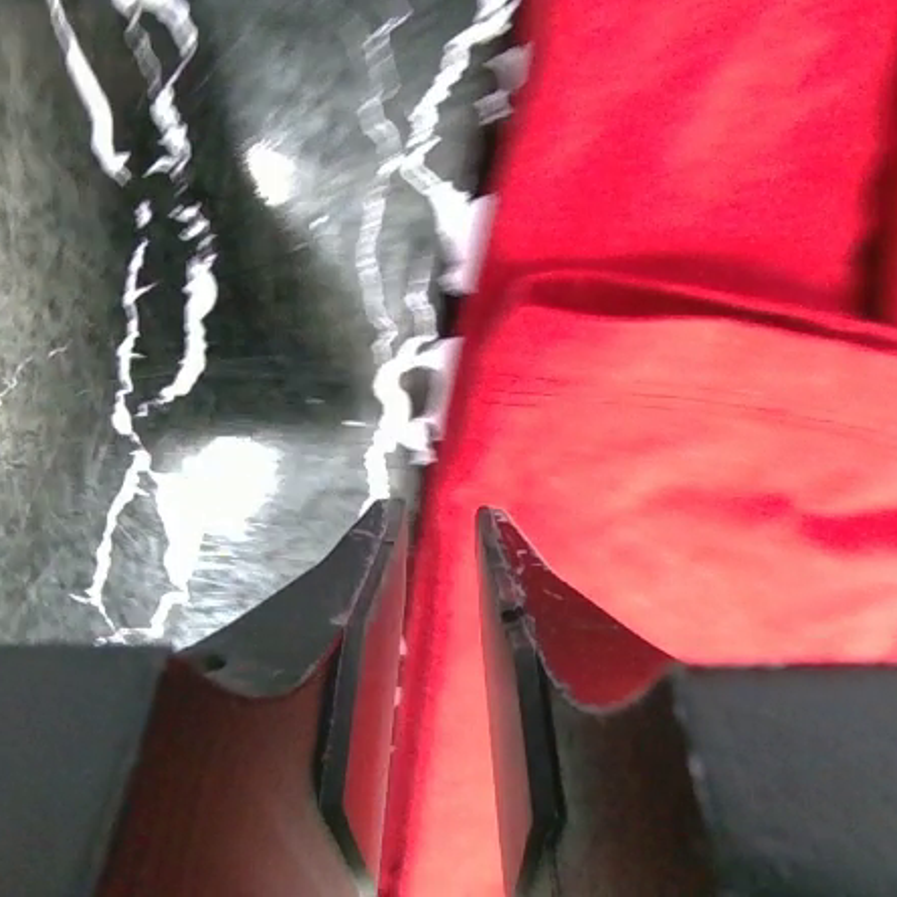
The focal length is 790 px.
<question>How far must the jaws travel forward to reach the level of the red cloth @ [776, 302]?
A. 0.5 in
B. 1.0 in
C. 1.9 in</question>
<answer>C</answer>
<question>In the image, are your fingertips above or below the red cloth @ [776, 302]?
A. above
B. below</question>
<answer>B</answer>
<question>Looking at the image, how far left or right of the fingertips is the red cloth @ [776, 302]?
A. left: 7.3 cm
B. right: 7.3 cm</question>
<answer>B</answer>
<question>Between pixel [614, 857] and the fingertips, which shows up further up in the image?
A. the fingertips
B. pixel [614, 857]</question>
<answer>A</answer>
